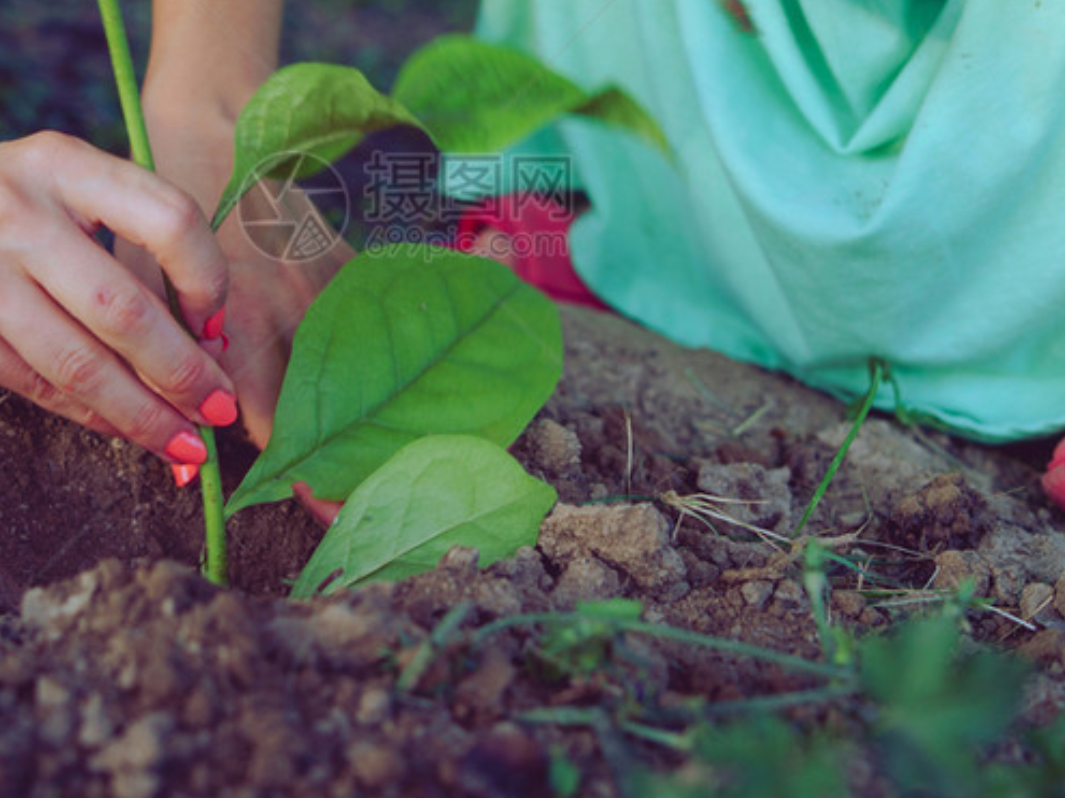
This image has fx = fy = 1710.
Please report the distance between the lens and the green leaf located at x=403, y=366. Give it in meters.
Maybe 0.571m.

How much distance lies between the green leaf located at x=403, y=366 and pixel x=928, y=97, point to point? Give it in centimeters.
Estimated: 25.5cm.

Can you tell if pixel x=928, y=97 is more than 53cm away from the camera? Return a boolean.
True

